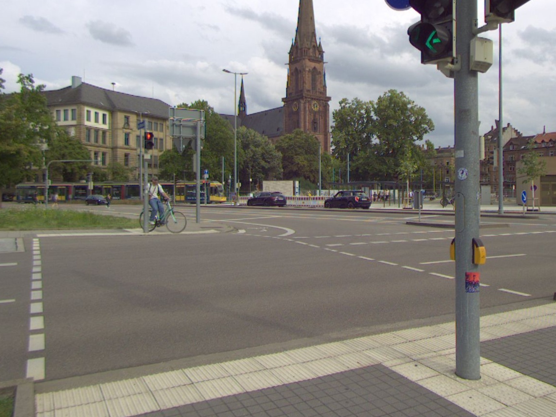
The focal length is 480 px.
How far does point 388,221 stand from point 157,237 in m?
10.4

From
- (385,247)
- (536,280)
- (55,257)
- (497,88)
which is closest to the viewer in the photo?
(536,280)

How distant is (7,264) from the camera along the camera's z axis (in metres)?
8.18

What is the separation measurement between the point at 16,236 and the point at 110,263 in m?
5.03

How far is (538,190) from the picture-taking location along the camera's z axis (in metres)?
44.2

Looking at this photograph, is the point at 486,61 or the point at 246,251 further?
the point at 246,251

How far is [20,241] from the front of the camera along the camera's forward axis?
1118 cm

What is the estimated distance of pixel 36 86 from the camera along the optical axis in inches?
2343

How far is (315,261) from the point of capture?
864 cm

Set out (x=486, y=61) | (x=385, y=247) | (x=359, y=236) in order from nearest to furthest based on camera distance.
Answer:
(x=486, y=61)
(x=385, y=247)
(x=359, y=236)

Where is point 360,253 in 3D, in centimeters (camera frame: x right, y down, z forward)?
(168, 87, 968)

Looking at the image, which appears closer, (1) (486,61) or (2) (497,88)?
(1) (486,61)

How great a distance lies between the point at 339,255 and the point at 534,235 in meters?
6.76

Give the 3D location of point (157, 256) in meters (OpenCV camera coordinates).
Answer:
(-2.24, 0.86, 9.23)

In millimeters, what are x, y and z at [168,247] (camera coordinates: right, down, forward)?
(-2314, 771, 10364)

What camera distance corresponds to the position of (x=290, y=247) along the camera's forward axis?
10.6 metres

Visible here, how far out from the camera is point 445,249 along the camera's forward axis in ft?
12.5

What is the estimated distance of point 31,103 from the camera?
197 feet

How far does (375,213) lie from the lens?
82.7 ft

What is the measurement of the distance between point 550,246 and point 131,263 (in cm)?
926

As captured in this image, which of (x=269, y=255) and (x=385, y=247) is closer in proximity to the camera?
(x=269, y=255)

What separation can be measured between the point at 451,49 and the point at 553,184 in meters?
47.0

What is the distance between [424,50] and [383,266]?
5.21 m
